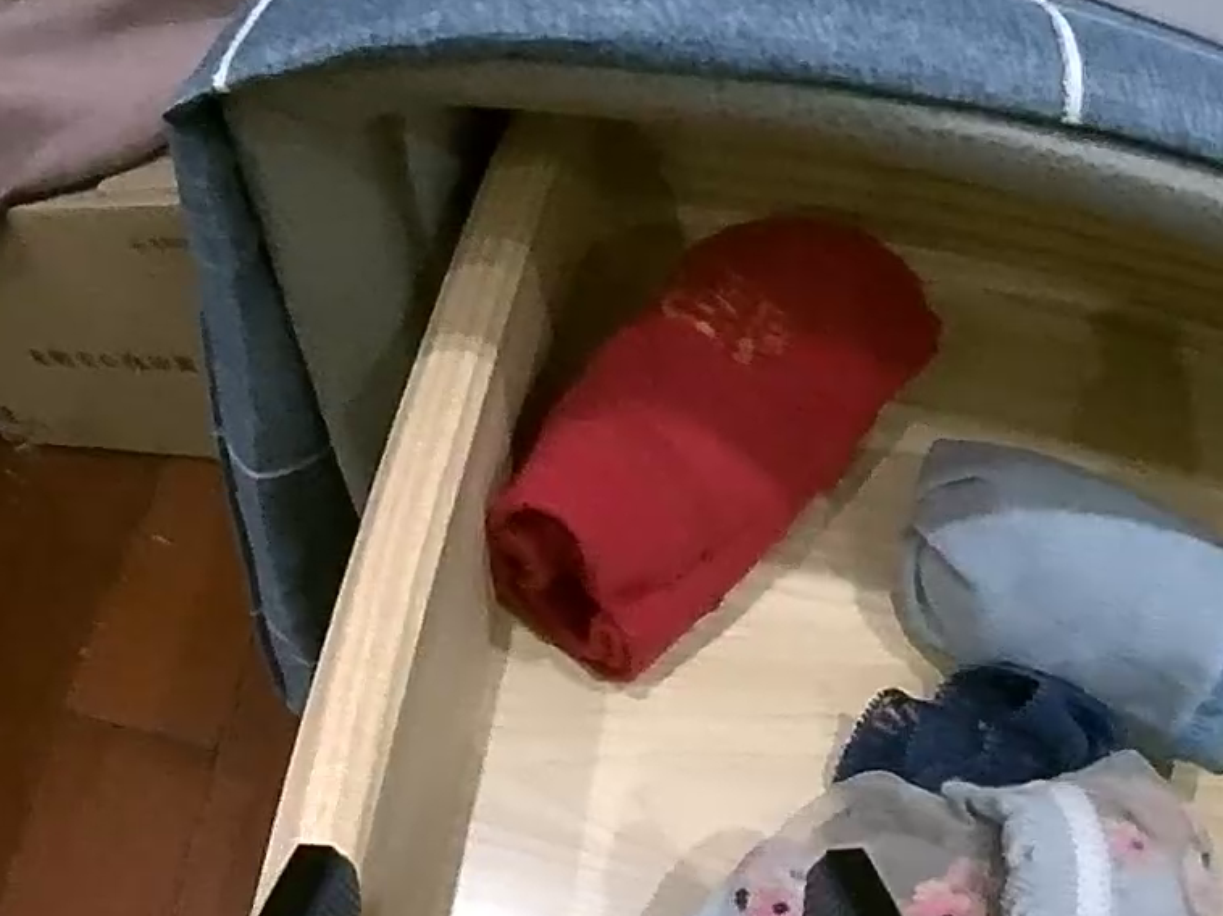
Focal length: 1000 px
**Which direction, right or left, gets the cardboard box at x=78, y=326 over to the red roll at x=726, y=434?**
Right

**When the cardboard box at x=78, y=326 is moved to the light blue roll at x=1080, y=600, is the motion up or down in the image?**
Down

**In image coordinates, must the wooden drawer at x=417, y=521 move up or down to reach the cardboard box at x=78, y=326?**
Up

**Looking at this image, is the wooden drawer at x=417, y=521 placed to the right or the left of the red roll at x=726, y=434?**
Left

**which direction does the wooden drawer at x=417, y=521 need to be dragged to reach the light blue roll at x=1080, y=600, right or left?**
Right

